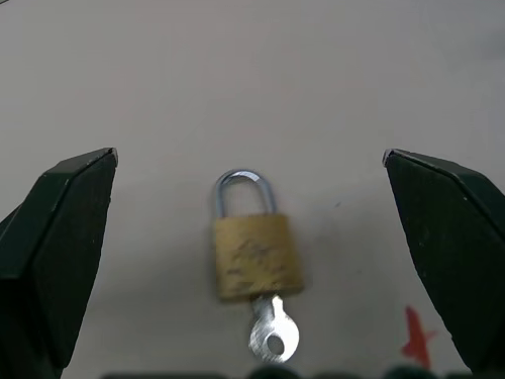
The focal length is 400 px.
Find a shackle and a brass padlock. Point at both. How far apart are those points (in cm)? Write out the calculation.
Shackle: pixel (239, 174), depth ≈ 13.3 cm
Brass padlock: pixel (255, 253), depth ≈ 11.4 cm
Gap across the image ≈ 2.1 cm
Depth gap = 13.3 - 11.4 = 1.9 cm
Distance = √(gap across the image² + depth gap²) = √(2.1² + 1.9²) = 2.8 cm
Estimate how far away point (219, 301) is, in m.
0.110
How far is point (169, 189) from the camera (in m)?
0.128
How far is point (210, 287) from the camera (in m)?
0.112
